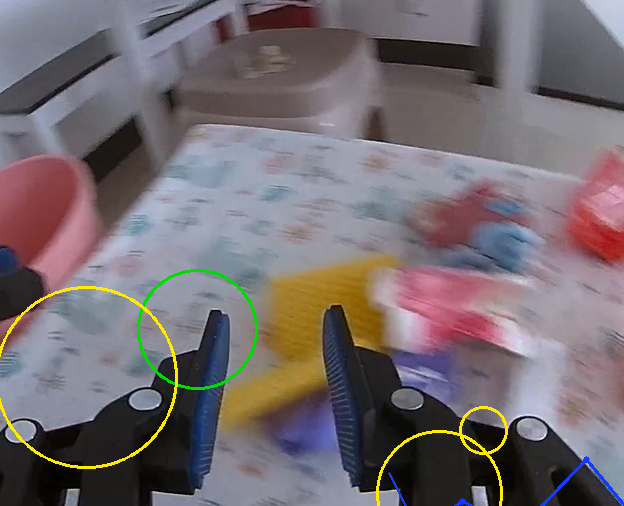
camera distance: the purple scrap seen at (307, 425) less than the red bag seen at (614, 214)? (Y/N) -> Y
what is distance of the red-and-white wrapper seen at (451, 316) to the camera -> Around 20.0 cm.
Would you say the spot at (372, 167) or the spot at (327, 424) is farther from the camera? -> Looks like the spot at (372, 167).
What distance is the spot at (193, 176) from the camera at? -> 36.0 cm or so.
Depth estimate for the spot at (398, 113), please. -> It's 134.0 cm away.
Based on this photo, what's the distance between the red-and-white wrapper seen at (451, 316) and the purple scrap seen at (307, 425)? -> I'd say 8.6 cm.
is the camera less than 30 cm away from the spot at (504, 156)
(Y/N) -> N
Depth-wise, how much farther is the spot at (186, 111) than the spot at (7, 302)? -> Roughly 46.1 cm.
